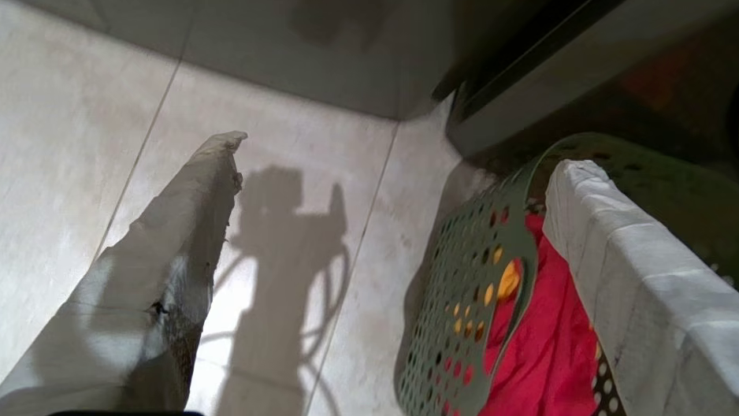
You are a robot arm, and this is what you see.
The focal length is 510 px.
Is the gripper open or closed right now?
The gripper is open, with its two fingers spread wide apart.
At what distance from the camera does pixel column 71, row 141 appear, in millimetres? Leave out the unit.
683
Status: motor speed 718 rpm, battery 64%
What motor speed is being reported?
718 rpm
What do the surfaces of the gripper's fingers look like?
They look wrapped in pale, wrinkled tape or a similar covering.
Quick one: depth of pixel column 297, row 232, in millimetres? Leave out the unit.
730
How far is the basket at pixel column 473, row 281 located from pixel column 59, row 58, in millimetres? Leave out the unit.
632
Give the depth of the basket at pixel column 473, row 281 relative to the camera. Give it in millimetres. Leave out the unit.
535
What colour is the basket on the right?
Dull green
